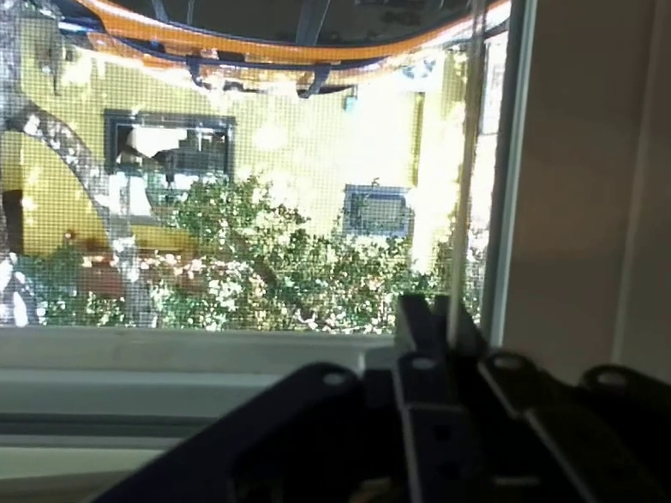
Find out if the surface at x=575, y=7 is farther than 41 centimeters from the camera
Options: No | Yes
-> No
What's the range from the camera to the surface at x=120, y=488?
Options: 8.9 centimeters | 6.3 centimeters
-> 8.9 centimeters
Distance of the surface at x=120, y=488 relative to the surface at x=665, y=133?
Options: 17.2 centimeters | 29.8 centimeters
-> 17.2 centimeters
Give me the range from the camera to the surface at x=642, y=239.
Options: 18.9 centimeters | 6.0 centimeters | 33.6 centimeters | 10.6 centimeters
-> 18.9 centimeters
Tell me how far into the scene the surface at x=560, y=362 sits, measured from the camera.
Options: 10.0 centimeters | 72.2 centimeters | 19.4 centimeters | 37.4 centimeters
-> 19.4 centimeters
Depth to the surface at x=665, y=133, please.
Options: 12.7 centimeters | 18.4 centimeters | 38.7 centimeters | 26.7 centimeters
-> 18.4 centimeters
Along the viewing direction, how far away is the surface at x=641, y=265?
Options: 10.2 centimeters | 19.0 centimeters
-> 19.0 centimeters
